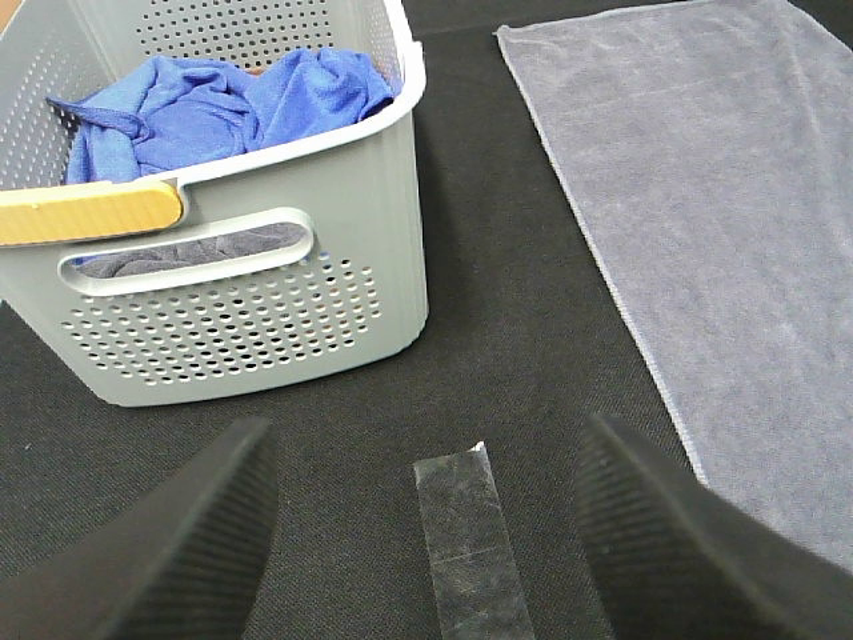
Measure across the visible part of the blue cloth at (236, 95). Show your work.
True size ≈ 22.4 cm
Endpoints: (77, 134), (370, 64)
Size in the image = √((370 - 77)² + (134 - 64)²) = 301 px
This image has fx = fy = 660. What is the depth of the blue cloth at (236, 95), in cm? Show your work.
Depth = focal length × true size / size in the image = 660 × 22.4 / 301 = 49.1 cm
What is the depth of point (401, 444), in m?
0.389
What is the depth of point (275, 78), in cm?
50.7
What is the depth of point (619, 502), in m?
0.099
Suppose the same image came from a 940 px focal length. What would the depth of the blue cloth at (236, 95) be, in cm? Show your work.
Depth = focal length × true size / size in the image = 940 × 22.4 / 301 = 70.0 cm
